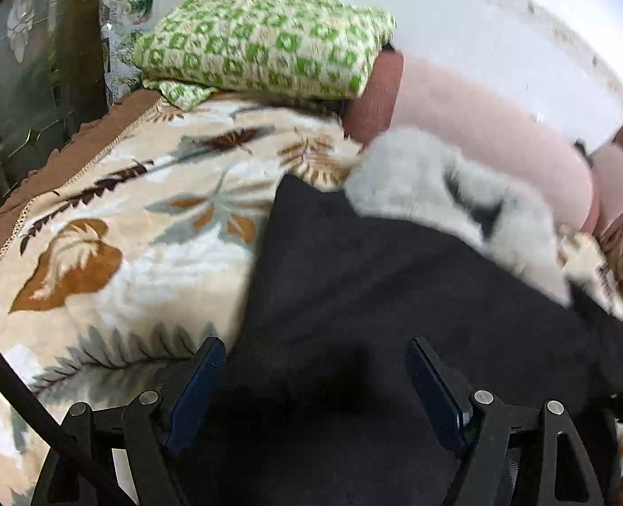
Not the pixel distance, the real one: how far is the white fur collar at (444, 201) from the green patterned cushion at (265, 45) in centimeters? About 39.1 cm.
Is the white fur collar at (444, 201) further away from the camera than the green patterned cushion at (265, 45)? Nope.
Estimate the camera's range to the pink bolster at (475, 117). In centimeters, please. About 46.2 cm.
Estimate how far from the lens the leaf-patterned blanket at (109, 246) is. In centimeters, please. About 22.2 cm.
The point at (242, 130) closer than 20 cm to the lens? Nope.
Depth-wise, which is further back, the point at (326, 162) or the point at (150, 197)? The point at (326, 162).
